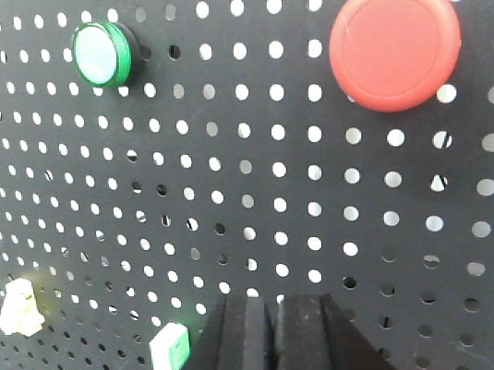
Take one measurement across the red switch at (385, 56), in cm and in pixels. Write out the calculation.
Physical size ≈ 4.0 cm
Edges: (330, 56), (457, 56)
Apparent size = 457 - 330 = 127 px
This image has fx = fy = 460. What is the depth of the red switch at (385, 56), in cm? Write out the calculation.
Depth = focal length × physical size / apparent size = 460 × 4.0 / 127 = 14.5 cm
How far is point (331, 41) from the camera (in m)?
0.15
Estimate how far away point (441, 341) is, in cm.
19.4
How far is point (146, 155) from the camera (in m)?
0.23
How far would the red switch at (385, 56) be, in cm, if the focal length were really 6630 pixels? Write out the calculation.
Depth = focal length × physical size / apparent size = 6630 × 4.0 / 127 = 208.8 cm
